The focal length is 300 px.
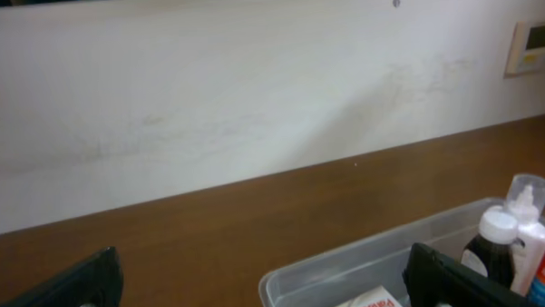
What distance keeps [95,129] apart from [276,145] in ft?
1.18

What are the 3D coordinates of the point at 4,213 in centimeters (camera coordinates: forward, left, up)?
(54.4, 51.1, -11.5)

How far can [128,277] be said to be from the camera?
16.83 inches

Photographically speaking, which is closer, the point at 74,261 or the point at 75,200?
the point at 74,261

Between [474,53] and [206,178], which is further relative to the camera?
[474,53]

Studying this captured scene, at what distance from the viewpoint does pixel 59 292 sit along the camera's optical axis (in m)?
0.07

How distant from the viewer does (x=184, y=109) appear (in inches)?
22.68

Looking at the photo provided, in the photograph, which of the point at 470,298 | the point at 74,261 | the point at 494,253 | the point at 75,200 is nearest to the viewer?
the point at 470,298

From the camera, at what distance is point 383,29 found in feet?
2.09

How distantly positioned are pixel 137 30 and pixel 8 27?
189mm

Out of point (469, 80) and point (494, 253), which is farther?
point (469, 80)

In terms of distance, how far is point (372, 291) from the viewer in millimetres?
334

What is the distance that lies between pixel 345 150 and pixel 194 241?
0.41 meters

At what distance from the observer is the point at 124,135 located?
0.56 m

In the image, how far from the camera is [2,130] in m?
0.50

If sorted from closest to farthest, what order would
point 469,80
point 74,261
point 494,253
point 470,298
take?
1. point 470,298
2. point 494,253
3. point 74,261
4. point 469,80

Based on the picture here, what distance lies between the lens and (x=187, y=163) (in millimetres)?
616

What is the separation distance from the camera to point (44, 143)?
524 mm

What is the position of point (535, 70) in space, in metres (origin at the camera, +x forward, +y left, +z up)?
(0.782, -0.692, 0.219)

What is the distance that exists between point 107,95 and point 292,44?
364 mm

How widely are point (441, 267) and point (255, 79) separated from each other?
1.818 ft

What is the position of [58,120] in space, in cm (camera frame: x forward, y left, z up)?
(51.7, 38.4, 5.9)

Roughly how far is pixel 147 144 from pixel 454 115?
757mm
